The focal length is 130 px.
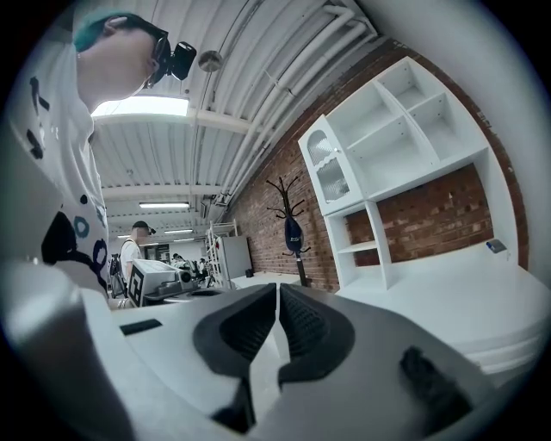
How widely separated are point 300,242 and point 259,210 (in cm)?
135.4

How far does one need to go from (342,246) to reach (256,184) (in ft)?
6.292

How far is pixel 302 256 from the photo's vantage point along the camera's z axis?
1.461 metres

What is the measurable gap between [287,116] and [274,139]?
16.66 inches

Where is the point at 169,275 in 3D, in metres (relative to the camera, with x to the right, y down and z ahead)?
(-0.173, 0.088, 0.164)

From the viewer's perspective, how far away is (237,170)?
2241 mm

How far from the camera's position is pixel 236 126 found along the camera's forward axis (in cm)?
145.9

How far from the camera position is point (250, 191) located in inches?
100.92

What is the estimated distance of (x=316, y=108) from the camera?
113.1cm

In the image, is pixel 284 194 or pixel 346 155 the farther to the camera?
pixel 284 194

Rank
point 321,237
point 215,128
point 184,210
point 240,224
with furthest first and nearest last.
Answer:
point 184,210 > point 240,224 > point 215,128 > point 321,237

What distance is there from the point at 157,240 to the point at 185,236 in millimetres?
1139

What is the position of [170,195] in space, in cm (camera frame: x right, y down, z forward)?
(-270.4, -62.4, 274.9)

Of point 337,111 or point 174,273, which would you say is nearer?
point 174,273

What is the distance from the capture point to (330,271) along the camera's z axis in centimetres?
116.5

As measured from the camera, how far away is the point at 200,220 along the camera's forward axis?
4590mm

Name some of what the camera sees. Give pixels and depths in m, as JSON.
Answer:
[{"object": "door", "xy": [327, 177], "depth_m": 0.793}]

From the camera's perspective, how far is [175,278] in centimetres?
17.2
